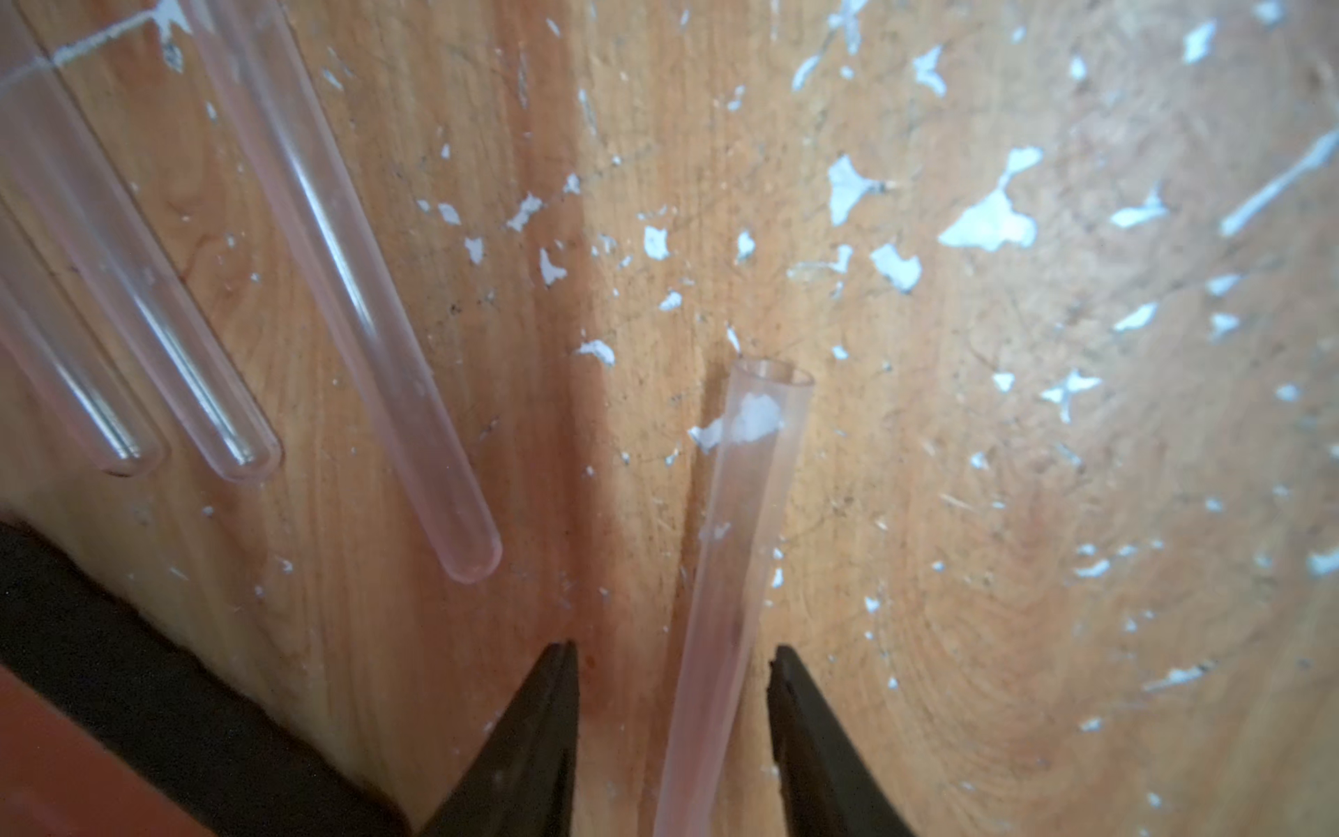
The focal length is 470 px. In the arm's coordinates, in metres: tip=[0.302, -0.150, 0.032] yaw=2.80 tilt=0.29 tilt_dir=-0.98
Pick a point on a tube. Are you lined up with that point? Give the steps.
Tube: pixel (730, 521)
Spot straight below the gripper: (695, 607)
Error right in the image ≈ 0.008 m
Error up in the image ≈ 0.023 m
Image right, in the arm's axes = (cos(yaw), sin(yaw)) = (cos(2.80), sin(2.80)) = (-0.942, 0.335)
Image up, in the arm's axes = (-sin(yaw), cos(yaw)) = (-0.335, -0.942)
Move = error right * image right + error up * image up = 0.008 * (-0.942, 0.335) + 0.023 * (-0.335, -0.942) = (-0.015, -0.019) m
New position = tip + move = (0.302, -0.150) + (-0.015, -0.019) = (0.287, -0.169) m
Distance to move = sqrt((-0.015)^2 + (-0.019)^2) = 0.024 m
Lined up (within 0.02 m)? 0.024 >= 0.02, so no
